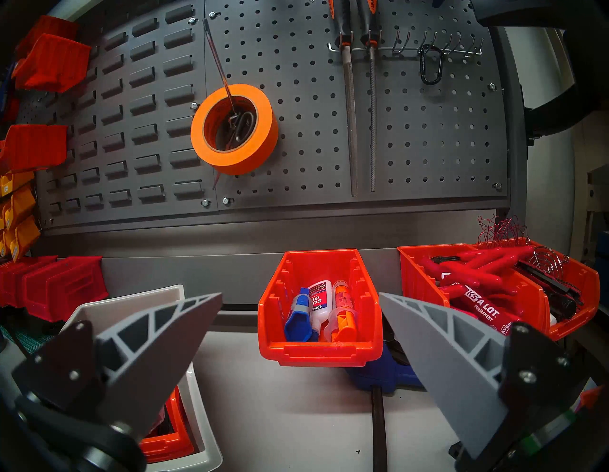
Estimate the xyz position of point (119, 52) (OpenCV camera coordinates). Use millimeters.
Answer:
(-331, -332, 326)

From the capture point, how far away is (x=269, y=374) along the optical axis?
1.020ft

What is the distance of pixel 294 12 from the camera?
29.3 centimetres

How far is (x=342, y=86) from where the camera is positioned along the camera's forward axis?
31.0 cm

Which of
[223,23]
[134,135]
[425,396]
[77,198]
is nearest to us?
[425,396]

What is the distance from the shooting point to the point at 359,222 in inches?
18.08

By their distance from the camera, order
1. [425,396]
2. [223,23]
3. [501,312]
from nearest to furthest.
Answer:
[501,312] → [425,396] → [223,23]

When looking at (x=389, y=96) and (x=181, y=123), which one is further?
(x=181, y=123)

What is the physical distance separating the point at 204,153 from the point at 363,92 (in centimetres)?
23.3

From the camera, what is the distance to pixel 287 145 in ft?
1.102

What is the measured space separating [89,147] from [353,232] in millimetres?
540

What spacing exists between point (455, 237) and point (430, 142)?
23.6cm

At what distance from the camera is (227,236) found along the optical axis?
19.15 inches

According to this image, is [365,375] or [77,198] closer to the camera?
[365,375]

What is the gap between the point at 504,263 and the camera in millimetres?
207

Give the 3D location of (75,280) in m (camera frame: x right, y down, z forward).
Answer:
(-0.377, 0.077, 0.322)

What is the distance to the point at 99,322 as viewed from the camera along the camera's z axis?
27.1 centimetres

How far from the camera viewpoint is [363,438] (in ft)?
0.675

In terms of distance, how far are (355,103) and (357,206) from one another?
0.481ft

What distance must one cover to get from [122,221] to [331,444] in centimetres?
47.5

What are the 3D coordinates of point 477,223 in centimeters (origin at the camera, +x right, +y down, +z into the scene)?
(36.4, -2.1, 43.7)

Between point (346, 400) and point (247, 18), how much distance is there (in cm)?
55.1
